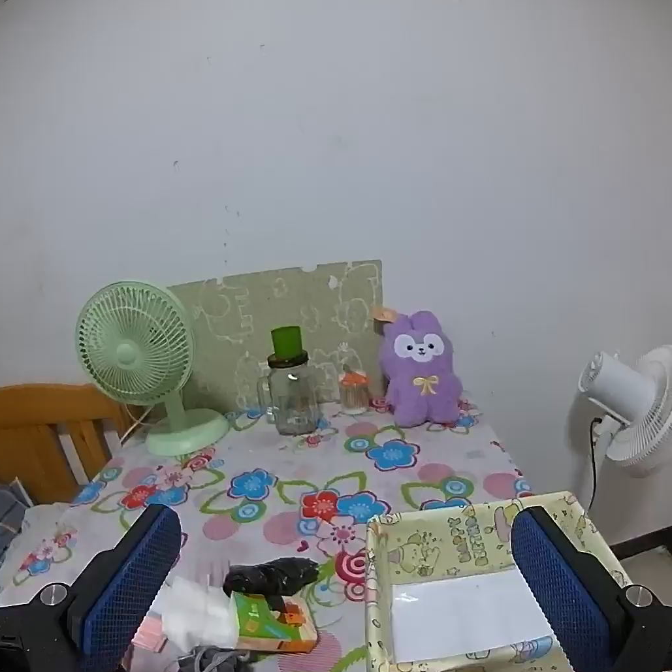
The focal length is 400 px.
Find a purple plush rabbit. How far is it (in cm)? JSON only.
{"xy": [426, 390], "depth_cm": 68.5}
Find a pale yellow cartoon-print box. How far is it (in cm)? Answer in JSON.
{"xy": [415, 546], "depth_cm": 34.2}
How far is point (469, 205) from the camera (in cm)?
69.8
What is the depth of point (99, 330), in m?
0.551
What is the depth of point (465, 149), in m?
0.654
